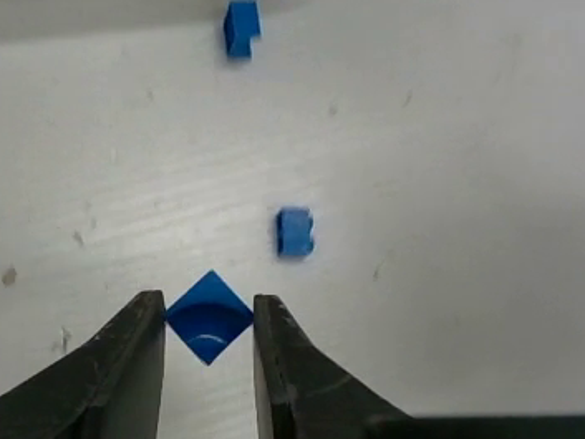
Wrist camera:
Of the point at (x=527, y=128) and the point at (x=231, y=234), which one is farther from the camera?
Answer: The point at (x=527, y=128), it's more distant.
Which is nearer in depth, the point at (x=35, y=275) or the point at (x=373, y=33)?
Answer: The point at (x=35, y=275), by the look of it.
how far away is the point at (x=123, y=0) from the point at (x=489, y=201)
Answer: approx 15.7 cm
the depth at the point at (x=489, y=201)?
Answer: It's 25.6 cm away.
What is the Euclidean distance between the point at (x=527, y=128) and the point at (x=35, y=275)?
Answer: Estimated: 19.8 cm.
At what distance from the camera does the point at (x=123, y=0) appear?
Answer: That's 23.6 cm.
Find the distance between the point at (x=231, y=234) and the point at (x=373, y=33).
Answer: roughly 10.3 cm
